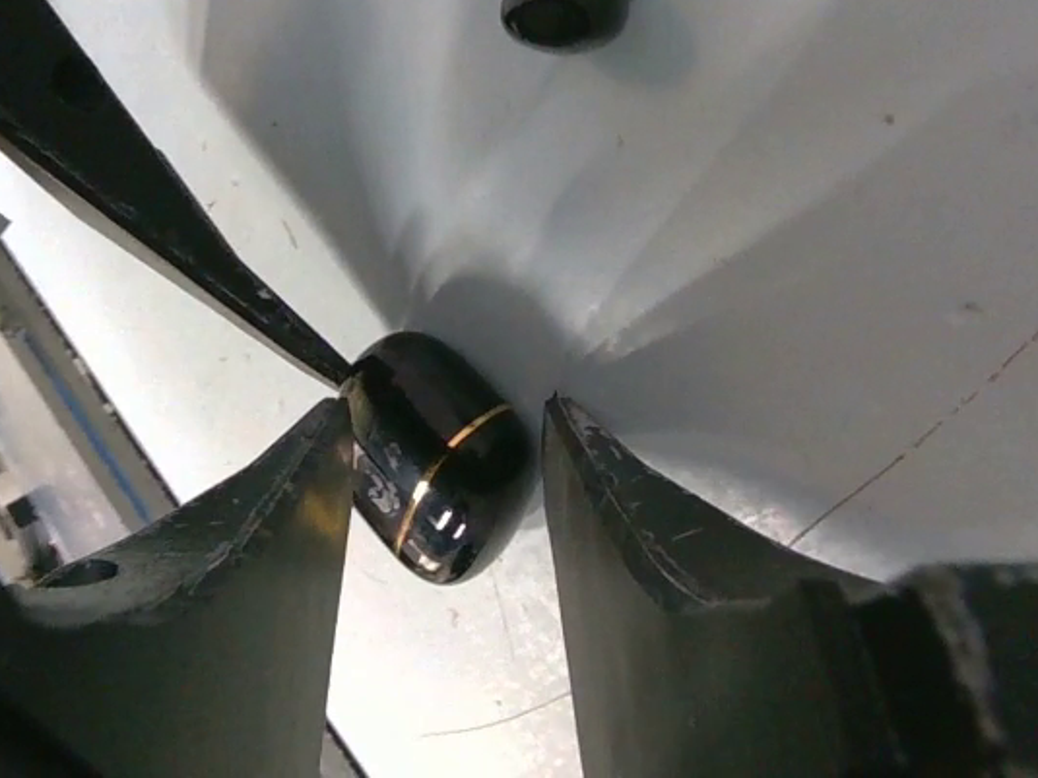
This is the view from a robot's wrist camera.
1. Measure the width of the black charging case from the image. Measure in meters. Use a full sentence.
A gripper closing on the black charging case needs an opening of about 0.042 meters.
